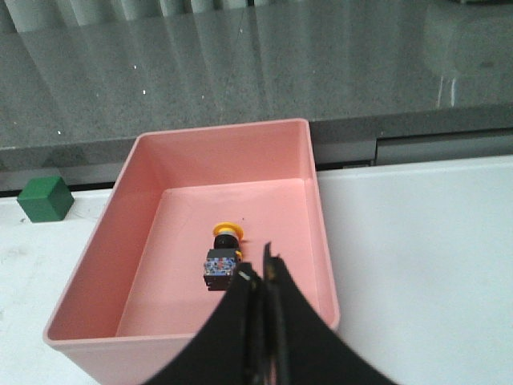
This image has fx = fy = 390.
left or right of the gripper, the pink bin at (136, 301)?
Answer: left
Would the pink bin remain out ahead of the end effector after it moves 0.64 metres forward?
Answer: no
